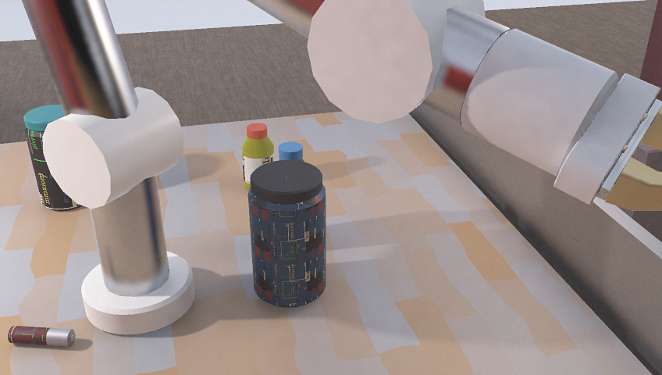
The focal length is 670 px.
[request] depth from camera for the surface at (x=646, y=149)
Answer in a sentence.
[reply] As far as I can tell, the surface at (x=646, y=149) is 1604 mm from the camera.
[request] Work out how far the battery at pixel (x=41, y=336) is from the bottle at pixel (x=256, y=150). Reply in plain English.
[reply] Straight-line distance, the battery at pixel (x=41, y=336) to the bottle at pixel (x=256, y=150): 392 mm.
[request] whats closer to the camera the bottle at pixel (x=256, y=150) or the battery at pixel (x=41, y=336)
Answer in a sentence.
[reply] Looking at the bottle at pixel (x=256, y=150) and the battery at pixel (x=41, y=336), the camera sits closer to the battery.
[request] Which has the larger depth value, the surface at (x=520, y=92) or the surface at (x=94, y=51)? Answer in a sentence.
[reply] In terms of distance to the camera, between the surface at (x=520, y=92) and the surface at (x=94, y=51) the larger belongs to the surface at (x=94, y=51).
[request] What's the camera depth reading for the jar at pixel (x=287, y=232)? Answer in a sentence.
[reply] The z-distance from the camera to the jar at pixel (x=287, y=232) is 712 mm.
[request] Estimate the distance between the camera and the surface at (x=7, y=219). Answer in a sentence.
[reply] Looking through the camera, the surface at (x=7, y=219) is about 937 mm away.
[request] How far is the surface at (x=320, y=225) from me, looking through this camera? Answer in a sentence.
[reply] Along the camera's viewing axis, the surface at (x=320, y=225) is 733 mm out.
